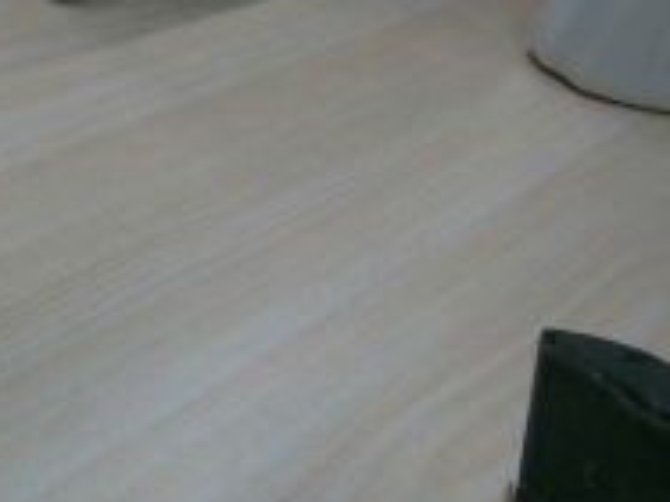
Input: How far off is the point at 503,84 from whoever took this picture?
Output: That's 28.9 centimetres.
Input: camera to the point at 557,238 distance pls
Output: The point at 557,238 sits about 23.5 centimetres away.
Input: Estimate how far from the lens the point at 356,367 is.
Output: It's 17.9 centimetres away.
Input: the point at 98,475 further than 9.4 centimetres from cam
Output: Yep
